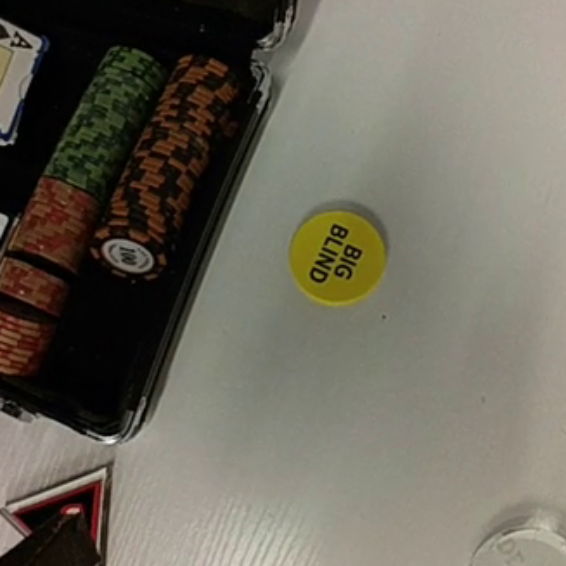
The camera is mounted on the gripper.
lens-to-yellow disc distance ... 309 millimeters.
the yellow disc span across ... 48 millimeters.
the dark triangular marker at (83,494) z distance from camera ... 263 millimeters.
